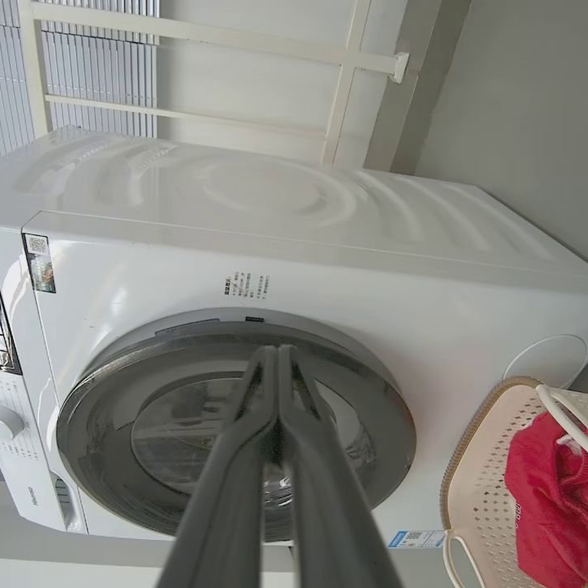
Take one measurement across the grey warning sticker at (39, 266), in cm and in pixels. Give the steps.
Physical size ≈ 6.2 cm
Edges: (35, 235), (43, 291)
Size in pixels = √((43 - 35)² + (291 - 235)²) = 57 px
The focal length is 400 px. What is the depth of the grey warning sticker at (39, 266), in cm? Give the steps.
Distance = focal length · physical size / size in pixels = 400 · 6.2 / 57 = 43.5 cm
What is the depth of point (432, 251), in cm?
49.8
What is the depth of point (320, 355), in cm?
44.3
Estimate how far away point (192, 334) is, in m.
0.444
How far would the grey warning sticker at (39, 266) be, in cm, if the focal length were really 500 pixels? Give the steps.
Distance = focal length · physical size / size in pixels = 500 · 6.2 / 57 = 54.4 cm
